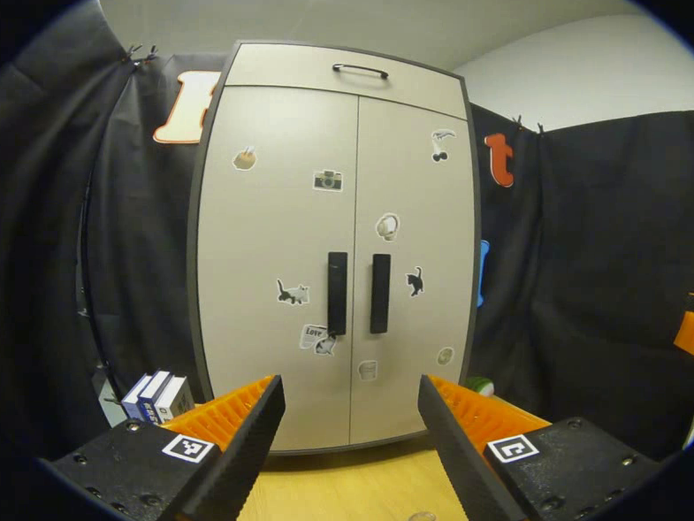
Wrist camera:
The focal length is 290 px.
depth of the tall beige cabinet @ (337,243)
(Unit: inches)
16.6
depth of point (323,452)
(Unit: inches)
18.0
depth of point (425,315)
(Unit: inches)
18.5
